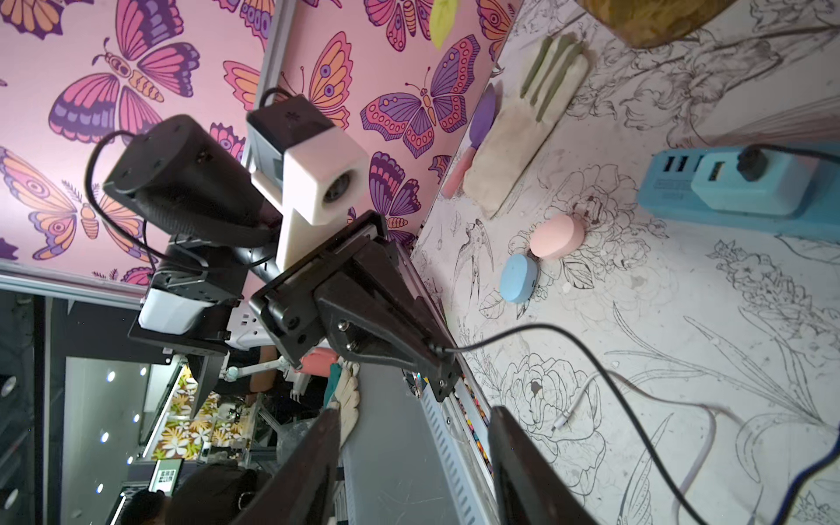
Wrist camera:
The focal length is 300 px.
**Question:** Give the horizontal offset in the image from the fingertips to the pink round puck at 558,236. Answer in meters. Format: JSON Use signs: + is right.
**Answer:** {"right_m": 0.164}

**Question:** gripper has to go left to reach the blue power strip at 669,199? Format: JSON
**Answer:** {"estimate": false}

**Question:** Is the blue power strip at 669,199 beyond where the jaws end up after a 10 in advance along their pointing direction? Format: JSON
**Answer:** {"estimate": false}

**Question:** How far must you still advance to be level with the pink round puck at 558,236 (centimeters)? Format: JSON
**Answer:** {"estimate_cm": 25.0}

